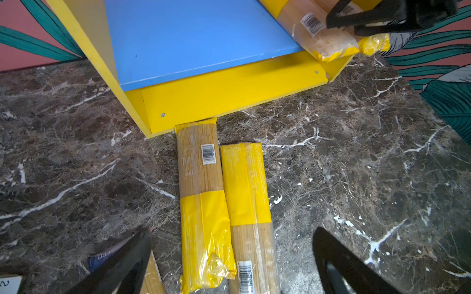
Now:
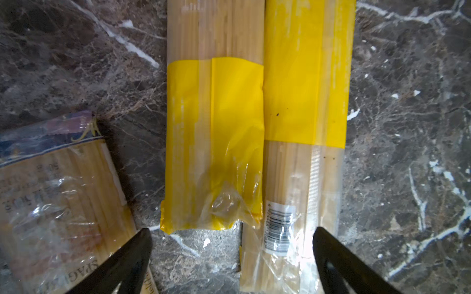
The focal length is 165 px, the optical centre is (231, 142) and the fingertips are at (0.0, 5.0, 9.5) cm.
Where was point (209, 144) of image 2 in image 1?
[203, 235]
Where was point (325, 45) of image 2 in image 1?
[249, 174]
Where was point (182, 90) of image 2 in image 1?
[188, 210]
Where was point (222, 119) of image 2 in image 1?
[207, 221]
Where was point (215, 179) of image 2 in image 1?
[207, 254]
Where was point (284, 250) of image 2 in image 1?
[251, 290]
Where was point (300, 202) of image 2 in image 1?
[253, 257]
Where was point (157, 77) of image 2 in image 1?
[175, 203]
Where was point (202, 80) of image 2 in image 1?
[197, 204]
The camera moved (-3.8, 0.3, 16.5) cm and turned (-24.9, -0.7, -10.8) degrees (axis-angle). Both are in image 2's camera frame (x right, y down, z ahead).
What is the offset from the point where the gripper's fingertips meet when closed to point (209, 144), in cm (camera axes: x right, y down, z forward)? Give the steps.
Same point in image 1: (203, 235)
Lens distortion: small
With the camera's turn undone = (203, 235) rotated by (24.9, 0.7, 10.8) degrees = (200, 150)
Disparity in x = 200 - 209 = -9 px, too small to triangulate
Estimated depth ≈ 12.0 cm
Right of the camera = (x - centre x) × depth / focal length = (209 - 231) × 12.0 / 165 = -1.6 cm
Down from the camera = (y - centre y) × depth / focal length = (144 - 142) × 12.0 / 165 = 0.1 cm
Offset = (right, down, depth) - fingertips = (-1.6, 0.1, 12.0) - (0.0, 5.0, 9.5) = (-1.6, -4.9, 2.5) cm
Between the fingers? no
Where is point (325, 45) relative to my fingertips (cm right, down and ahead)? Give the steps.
Same point in image 1: (249, 174)
Lens distortion: small
With the camera's turn undone = (249, 174) rotated by (24.9, 0.7, 10.8) degrees = (252, 105)
Disparity in x = 252 - 325 = -73 px
Pixels from centre = 252 - 231 = 21 px
Depth = (focal length × move right - pixels from centre × move ahead) / disparity = (165 × (-3.8) - 21 × 16.5) / (-73) = (-627 - 346.5) / (-73) = -973.5 / (-73) = 13.3 cm
Right of the camera ≈ 7.6 cm
Down from the camera ≈ -7.4 cm
Offset = (right, down, depth) - fingertips = (7.6, -7.4, 13.3) - (0.0, 5.0, 9.5) = (7.6, -12.4, 3.8) cm
Between the fingers? no
